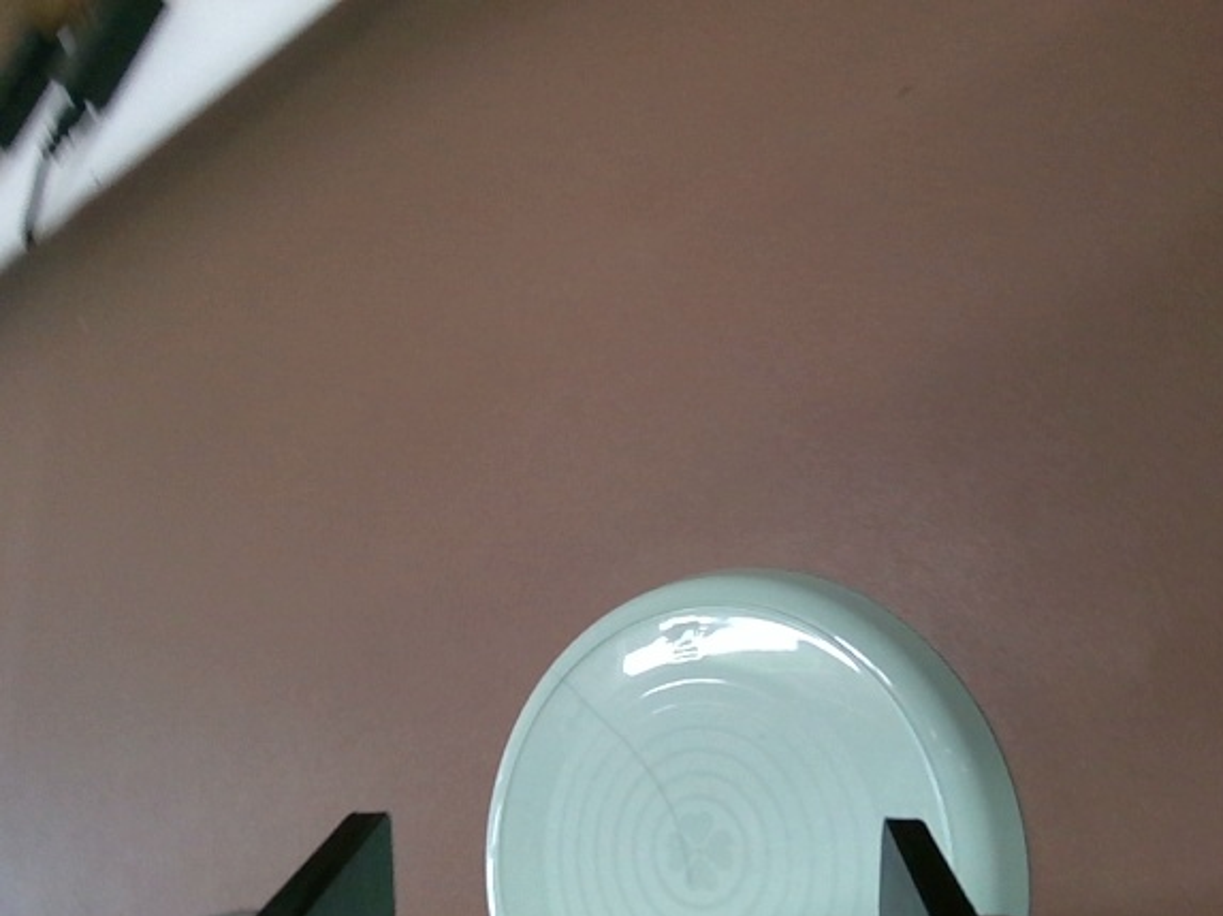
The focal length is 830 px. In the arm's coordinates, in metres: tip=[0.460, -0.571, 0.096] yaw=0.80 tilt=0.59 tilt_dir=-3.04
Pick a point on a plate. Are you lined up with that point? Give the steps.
Plate: at (713, 752)
Where the gripper would land: (791, 807)
Offset right in the picture ≈ -0.024 m
Offset up in the picture ≈ 0.016 m
Picture right, in the arm's axes = (cos(yaw), sin(yaw)) = (cos(0.80), sin(0.80)) = (0.697, 0.717)
Picture up, in the arm's axes = (-sin(yaw), cos(yaw)) = (-0.717, 0.697)
Move = offset right * picture right + offset up * picture up = -0.024 * (0.697, 0.717) + 0.016 * (-0.717, 0.697) = (-0.028, -0.006) m
Target = tip + move = (0.460, -0.571) + (-0.028, -0.006) = (0.432, -0.577) m
Distance to move = sqrt((-0.028)^2 + (-0.006)^2) = 0.029 m
Lined up (within 0.02 m)? 0.029 >= 0.02, so no
